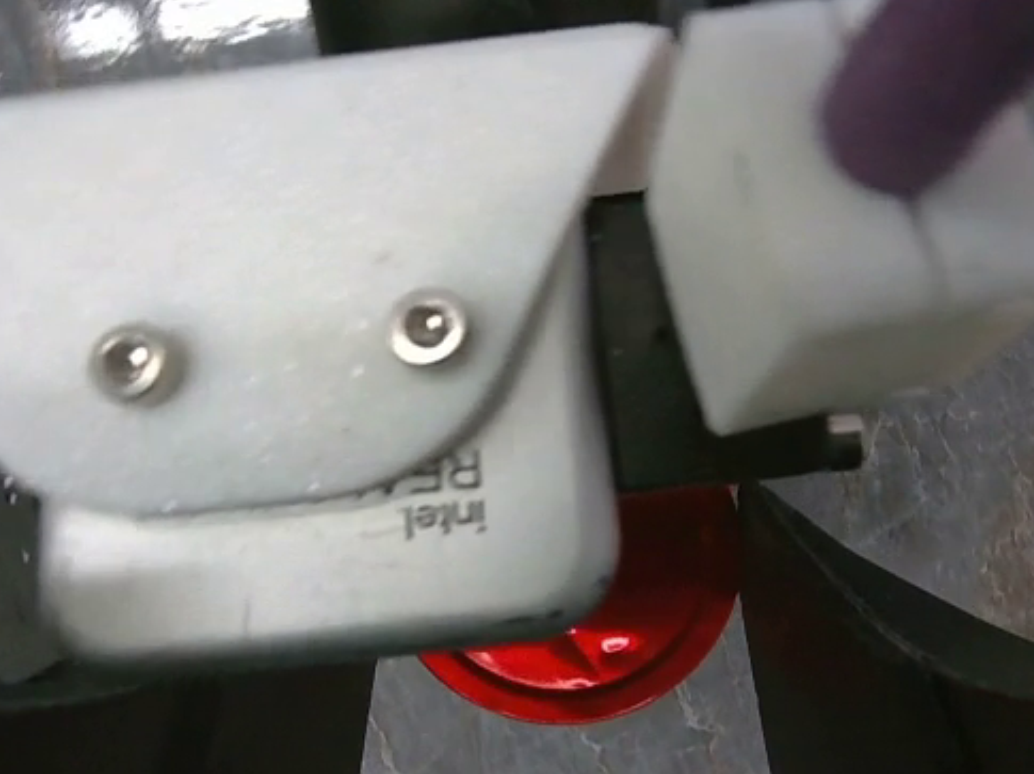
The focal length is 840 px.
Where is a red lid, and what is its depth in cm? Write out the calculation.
Pixel: (661, 619)
Opposite edges: (498, 712), (737, 521)
Span in pixels = √((737 − 498)² + (712 − 521)²) = 306 px
Physical span ≈ 5.4 cm
Distance from the camera = focal length × physical span / span in pixels = 840 × 5.4 / 306 = 14.8 cm
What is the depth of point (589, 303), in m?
0.06
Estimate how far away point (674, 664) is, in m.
0.15
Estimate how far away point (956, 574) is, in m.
0.29
